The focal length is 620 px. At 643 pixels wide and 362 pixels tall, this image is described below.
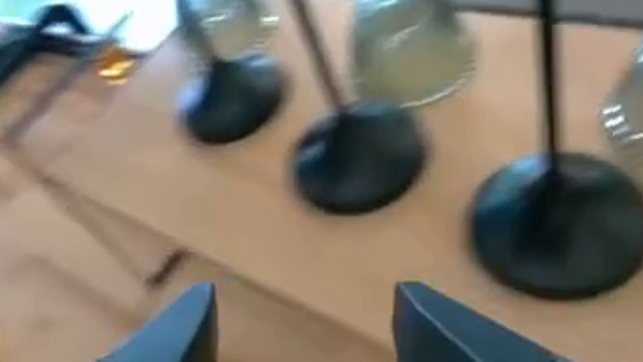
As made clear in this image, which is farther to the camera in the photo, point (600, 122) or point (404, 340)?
point (600, 122)

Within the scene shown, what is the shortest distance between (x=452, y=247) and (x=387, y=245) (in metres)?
0.027

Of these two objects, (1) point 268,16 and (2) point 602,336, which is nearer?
(2) point 602,336

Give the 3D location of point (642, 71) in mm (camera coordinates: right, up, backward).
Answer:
(126, 43, -257)

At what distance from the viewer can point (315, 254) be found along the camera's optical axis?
0.277 meters

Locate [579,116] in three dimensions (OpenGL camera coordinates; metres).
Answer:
(0.113, 0.028, -0.285)

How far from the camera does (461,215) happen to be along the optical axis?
267 mm

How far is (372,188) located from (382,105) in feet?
0.153

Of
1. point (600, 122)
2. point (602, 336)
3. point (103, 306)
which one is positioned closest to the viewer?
point (602, 336)

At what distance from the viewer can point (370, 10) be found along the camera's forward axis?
308mm

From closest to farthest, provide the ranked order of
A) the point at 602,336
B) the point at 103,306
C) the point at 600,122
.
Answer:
the point at 602,336 < the point at 600,122 < the point at 103,306

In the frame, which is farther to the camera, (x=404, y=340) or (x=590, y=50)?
(x=590, y=50)

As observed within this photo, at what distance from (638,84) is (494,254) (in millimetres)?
91

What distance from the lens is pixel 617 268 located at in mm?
223

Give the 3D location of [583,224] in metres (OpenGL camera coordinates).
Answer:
(0.093, -0.016, -0.229)

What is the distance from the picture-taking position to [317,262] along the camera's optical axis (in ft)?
0.900

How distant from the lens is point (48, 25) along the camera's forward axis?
0.803 m

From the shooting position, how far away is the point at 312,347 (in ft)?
1.349

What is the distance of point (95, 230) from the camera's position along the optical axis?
54.7 centimetres

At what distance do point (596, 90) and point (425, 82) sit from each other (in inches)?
3.01

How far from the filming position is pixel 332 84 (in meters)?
0.271

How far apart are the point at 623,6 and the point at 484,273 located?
171.1cm

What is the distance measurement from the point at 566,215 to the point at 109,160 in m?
0.264
